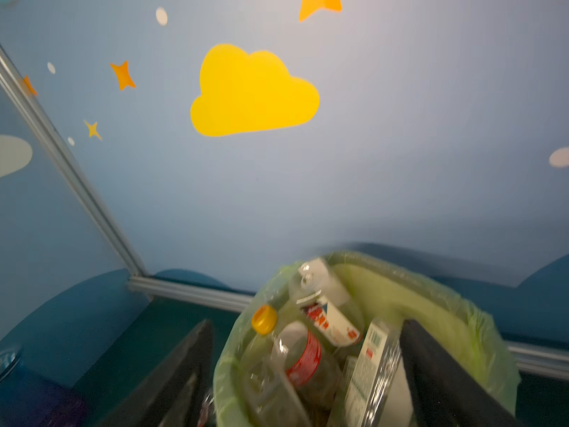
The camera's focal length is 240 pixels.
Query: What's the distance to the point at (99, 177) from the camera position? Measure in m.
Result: ~0.693 metres
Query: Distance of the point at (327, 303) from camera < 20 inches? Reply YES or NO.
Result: YES
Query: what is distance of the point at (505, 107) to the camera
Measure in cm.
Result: ~26.0 centimetres
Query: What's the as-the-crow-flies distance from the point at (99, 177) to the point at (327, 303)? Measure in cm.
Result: ~70.7 centimetres
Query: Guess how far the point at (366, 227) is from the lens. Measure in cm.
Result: ~43.0 centimetres
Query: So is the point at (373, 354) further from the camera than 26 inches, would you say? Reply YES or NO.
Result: NO
